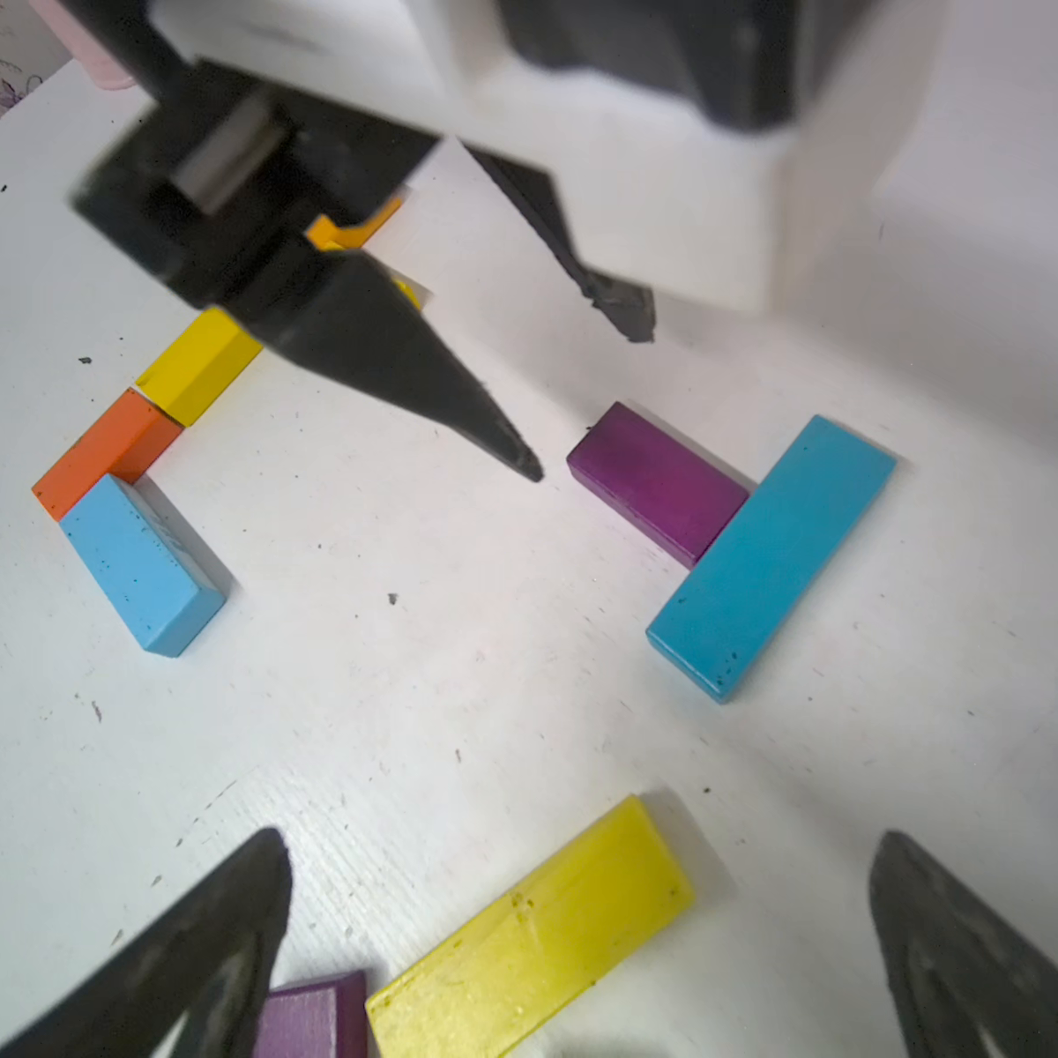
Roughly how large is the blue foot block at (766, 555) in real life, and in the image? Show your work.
Real size ≈ 9.1 cm
Endpoints: (682, 670), (855, 436)
Size in the image = √((855 - 682)² + (670 - 436)²) = 291 px
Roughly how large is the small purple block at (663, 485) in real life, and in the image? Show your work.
Real size ≈ 5.8 cm
Endpoints: (591, 428), (719, 531)
Size in the image = √((719 - 591)² + (531 - 428)²) = 164 px
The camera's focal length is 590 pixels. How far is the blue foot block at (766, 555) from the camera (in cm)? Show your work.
Depth = focal length · real size / size in the image = 590 · 9.1 / 291 = 18.5 cm
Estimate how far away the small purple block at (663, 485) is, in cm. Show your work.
Depth = focal length · real size / size in the image = 590 · 5.8 / 164 = 20.9 cm
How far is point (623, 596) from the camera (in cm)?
20.4
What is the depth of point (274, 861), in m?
0.093
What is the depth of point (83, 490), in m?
0.263
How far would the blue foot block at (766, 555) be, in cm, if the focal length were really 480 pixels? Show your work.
Depth = focal length · real size / size in the image = 480 · 9.1 / 291 = 15.0 cm
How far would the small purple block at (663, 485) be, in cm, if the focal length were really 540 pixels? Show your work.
Depth = focal length · real size / size in the image = 540 · 5.8 / 164 = 19.1 cm
